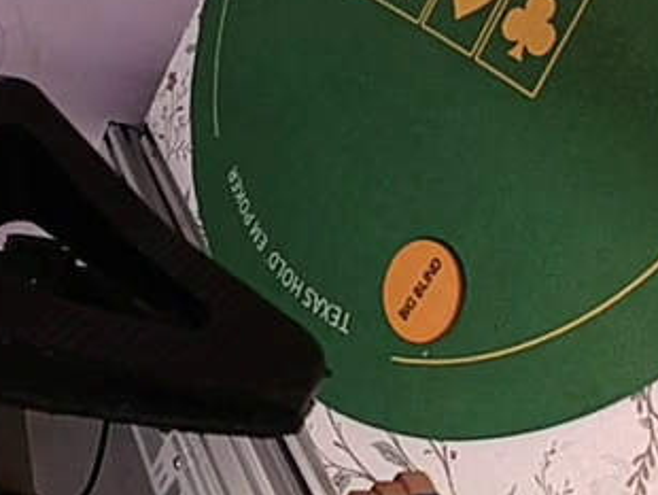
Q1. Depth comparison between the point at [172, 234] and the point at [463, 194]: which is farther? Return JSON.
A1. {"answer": "point at [463, 194]"}

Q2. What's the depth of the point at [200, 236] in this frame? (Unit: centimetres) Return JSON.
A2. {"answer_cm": 51.7}

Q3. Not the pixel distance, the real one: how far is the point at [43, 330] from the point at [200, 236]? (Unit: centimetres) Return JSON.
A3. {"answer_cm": 44.5}

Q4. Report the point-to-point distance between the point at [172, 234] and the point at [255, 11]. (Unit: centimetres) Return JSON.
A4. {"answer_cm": 42.8}

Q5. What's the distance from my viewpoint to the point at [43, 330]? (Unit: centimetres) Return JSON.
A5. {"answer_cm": 7.6}

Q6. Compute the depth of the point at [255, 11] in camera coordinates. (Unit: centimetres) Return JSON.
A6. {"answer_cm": 49.4}

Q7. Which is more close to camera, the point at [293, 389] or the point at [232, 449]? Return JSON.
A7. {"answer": "point at [293, 389]"}

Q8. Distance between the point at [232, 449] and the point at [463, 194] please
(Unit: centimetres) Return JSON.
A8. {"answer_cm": 23.4}

